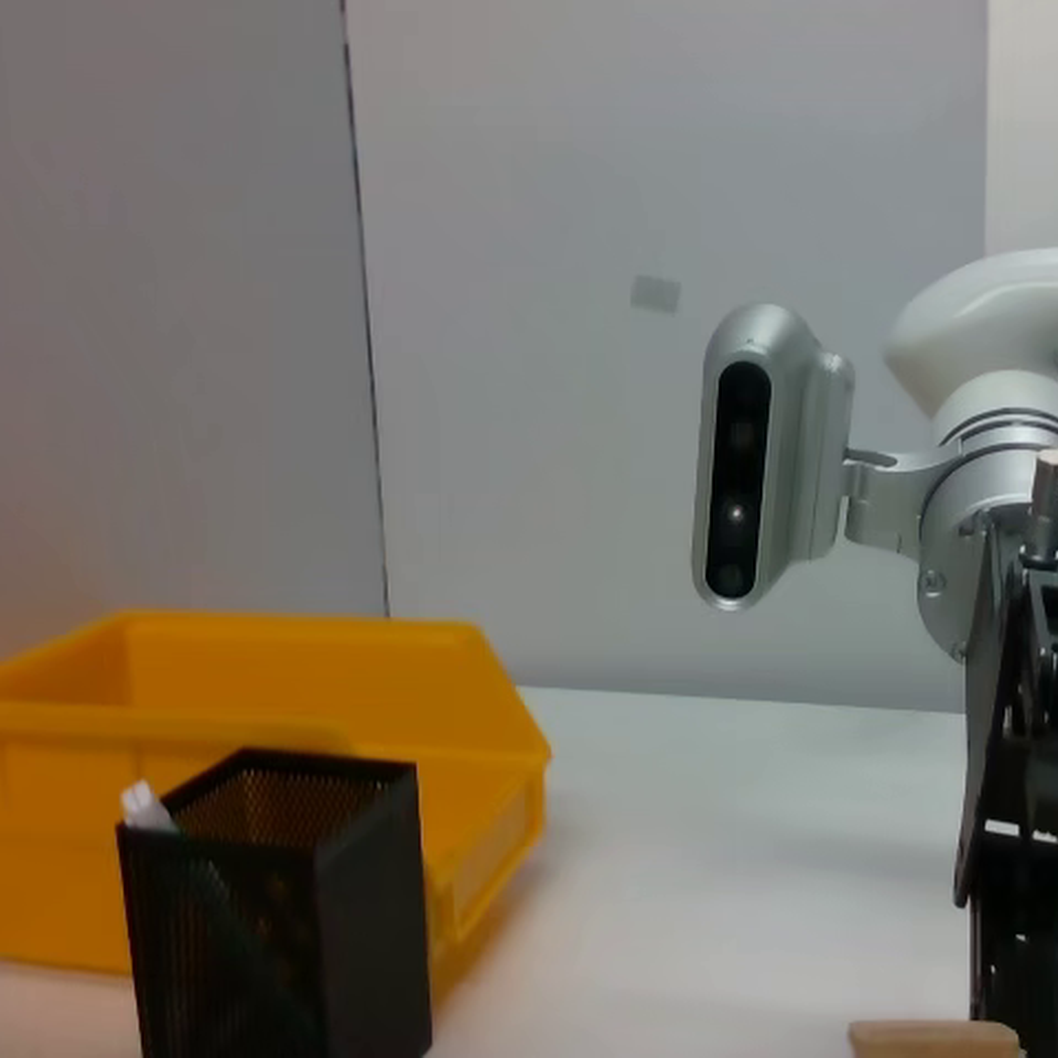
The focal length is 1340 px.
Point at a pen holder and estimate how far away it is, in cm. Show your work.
Pixel: (274, 915)
Opposite edges: (126, 914), (423, 898)
Apparent span = √((423 − 126)² + (914 − 898)²) = 297 px
True span ≈ 9.7 cm
Distance from the camera = focal length × true span ÷ apparent span = 1340 × 9.7 ÷ 297 = 43.8 cm
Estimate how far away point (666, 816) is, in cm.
68.9
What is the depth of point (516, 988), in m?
0.53
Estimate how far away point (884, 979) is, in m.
0.53
